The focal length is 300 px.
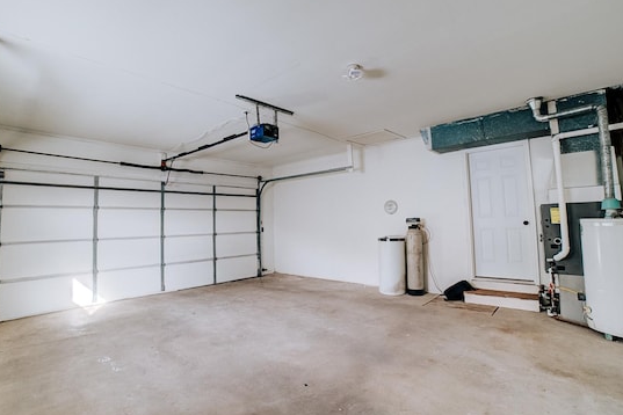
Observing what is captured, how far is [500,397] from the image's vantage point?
2.29 meters

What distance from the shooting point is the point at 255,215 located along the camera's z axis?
25.8ft

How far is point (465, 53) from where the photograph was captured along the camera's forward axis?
2.83m

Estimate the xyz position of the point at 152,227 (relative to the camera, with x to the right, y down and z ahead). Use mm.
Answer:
(-3217, 406, 5873)

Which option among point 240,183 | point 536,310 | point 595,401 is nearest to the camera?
point 595,401

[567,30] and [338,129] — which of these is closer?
[567,30]

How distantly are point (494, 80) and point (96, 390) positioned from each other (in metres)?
4.83

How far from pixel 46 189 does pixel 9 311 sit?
1871 mm

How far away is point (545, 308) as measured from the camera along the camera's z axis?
171 inches

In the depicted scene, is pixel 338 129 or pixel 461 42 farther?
pixel 338 129

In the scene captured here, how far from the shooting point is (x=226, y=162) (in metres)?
7.17

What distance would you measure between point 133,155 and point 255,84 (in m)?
3.78

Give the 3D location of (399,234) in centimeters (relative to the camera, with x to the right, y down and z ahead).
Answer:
(167, 52, 598)

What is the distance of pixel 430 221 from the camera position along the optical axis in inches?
220

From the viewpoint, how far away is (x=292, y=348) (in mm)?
3148

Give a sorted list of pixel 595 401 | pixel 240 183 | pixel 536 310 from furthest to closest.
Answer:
pixel 240 183, pixel 536 310, pixel 595 401

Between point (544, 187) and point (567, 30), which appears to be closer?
point (567, 30)

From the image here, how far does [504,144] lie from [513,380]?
3.61m

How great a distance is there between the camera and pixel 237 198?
24.5 ft

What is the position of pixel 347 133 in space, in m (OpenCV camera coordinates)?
(0.61, -1.30, 5.30)

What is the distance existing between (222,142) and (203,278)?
10.8 feet

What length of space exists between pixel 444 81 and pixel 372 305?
128 inches

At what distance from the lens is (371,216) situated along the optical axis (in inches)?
250
